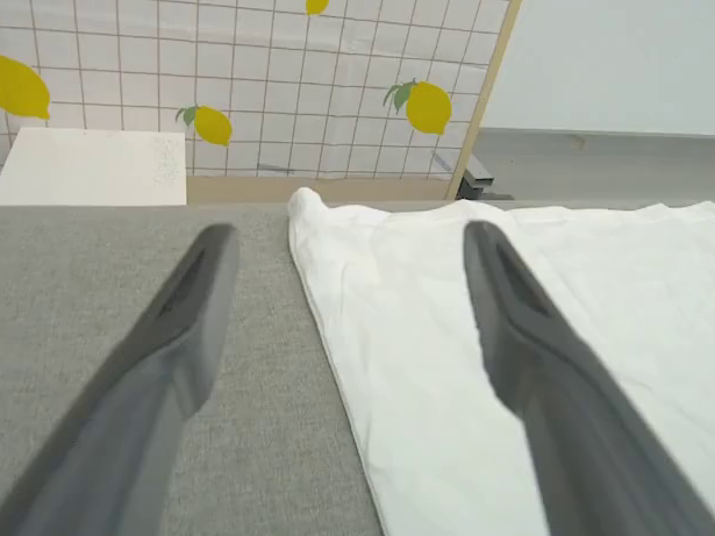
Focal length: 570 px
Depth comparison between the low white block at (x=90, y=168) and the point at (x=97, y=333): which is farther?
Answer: The low white block at (x=90, y=168).
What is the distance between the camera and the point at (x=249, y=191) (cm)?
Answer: About 91.2 centimetres.
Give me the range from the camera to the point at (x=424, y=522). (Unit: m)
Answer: About 0.219 metres.
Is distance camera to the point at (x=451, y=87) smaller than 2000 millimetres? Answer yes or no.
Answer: Yes.
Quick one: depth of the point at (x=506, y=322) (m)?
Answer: About 0.109 metres.
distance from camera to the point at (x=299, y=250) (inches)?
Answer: About 12.9 inches.
